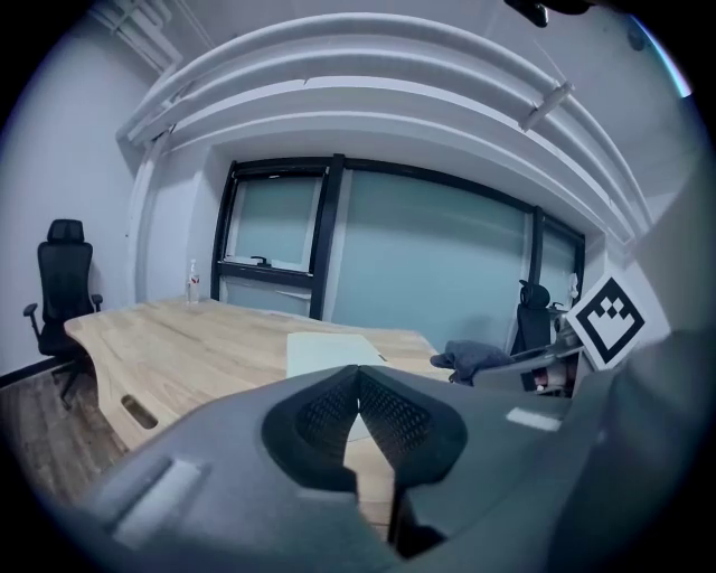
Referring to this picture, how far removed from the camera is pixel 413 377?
83 millimetres

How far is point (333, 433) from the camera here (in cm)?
7.5

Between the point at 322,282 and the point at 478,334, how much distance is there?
127.3 centimetres

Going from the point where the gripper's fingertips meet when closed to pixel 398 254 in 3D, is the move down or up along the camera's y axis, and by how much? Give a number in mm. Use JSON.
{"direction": "up", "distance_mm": 257}

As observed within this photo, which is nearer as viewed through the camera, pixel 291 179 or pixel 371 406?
pixel 371 406

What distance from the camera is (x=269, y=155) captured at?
40.70 inches

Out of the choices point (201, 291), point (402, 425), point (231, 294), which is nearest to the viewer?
point (402, 425)

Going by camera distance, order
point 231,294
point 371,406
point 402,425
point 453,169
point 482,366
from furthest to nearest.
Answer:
point 231,294 > point 453,169 > point 482,366 > point 371,406 > point 402,425

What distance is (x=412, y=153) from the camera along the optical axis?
895 millimetres

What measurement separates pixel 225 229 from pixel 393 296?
1442 mm

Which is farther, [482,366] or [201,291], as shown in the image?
[201,291]

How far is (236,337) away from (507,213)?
75.68 inches

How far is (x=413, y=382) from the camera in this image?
77 mm

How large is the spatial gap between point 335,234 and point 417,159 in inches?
30.43

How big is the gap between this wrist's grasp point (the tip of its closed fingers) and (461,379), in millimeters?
153

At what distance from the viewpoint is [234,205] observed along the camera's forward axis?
118.1 centimetres

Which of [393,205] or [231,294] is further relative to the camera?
[231,294]

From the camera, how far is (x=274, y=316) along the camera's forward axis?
2.558ft

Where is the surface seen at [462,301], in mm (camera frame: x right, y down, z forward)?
(798, 136, 1147)

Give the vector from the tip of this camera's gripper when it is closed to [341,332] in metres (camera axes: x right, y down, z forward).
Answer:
(-0.072, 0.160, 0.603)

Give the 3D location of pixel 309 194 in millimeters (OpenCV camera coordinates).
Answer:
(-351, -667, 1147)

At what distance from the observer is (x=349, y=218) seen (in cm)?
115.8

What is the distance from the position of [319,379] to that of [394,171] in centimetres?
133.5

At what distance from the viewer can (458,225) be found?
1103 mm

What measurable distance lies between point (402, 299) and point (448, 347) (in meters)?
1.01

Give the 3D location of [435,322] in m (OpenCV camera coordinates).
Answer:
(0.589, 0.293, 1.173)

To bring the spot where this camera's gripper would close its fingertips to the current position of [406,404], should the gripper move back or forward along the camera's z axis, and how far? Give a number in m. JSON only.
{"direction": "back", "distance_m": 0.045}
